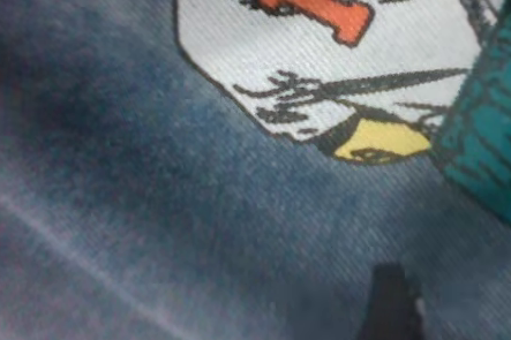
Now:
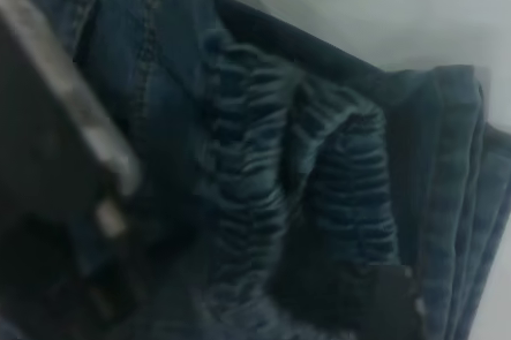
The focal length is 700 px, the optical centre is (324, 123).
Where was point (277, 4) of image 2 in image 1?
out of view
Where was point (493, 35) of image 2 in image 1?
out of view
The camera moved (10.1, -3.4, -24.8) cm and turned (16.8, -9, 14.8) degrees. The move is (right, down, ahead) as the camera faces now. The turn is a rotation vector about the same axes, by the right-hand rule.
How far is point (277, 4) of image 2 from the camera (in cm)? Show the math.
In image 1: out of view, so can't triangulate
Depth by eye ≈ 38.3 cm
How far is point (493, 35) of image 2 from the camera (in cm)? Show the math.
In image 1: out of view, so can't triangulate
Depth by eye ≈ 35.0 cm
